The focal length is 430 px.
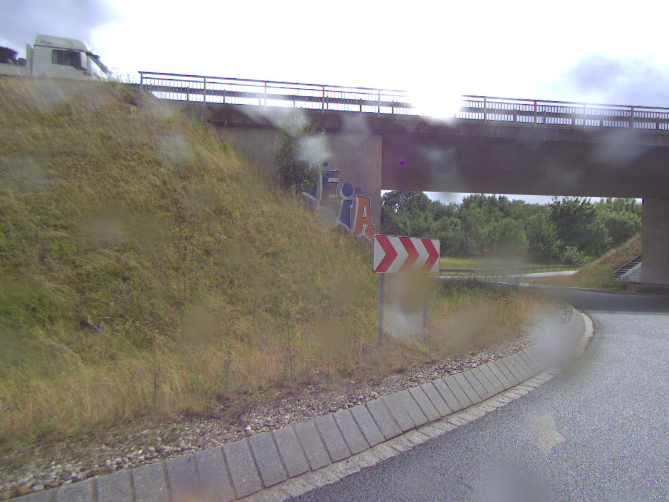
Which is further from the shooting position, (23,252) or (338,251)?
(338,251)

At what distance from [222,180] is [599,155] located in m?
16.4

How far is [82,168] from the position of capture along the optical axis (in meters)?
9.89

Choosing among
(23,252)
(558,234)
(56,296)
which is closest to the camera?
(56,296)

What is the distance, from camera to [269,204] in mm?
11231

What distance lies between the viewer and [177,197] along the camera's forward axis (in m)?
9.56

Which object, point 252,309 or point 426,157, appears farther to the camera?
point 426,157

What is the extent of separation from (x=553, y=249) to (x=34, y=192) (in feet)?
243

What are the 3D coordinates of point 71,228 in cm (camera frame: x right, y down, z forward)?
(-470, -40, 790)

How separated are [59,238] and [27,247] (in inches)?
18.4

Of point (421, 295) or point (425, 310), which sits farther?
point (421, 295)

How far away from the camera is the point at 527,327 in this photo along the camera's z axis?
23.1 feet

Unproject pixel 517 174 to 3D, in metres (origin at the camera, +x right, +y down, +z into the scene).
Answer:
(8.87, -3.58, 20.78)

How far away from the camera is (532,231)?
234ft

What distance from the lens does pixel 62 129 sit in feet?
35.7

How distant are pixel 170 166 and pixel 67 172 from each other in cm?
214

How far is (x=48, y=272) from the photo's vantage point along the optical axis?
22.2 feet

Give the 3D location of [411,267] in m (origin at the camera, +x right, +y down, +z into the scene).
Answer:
(1.16, 0.23, 6.51)

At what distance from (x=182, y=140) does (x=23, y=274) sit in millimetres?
6466

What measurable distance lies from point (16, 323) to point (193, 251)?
3.01 m

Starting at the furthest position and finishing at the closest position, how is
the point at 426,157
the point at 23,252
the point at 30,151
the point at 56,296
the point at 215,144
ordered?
the point at 426,157, the point at 215,144, the point at 30,151, the point at 23,252, the point at 56,296

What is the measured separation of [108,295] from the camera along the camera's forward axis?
22.0ft

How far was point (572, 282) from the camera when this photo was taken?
1175 inches
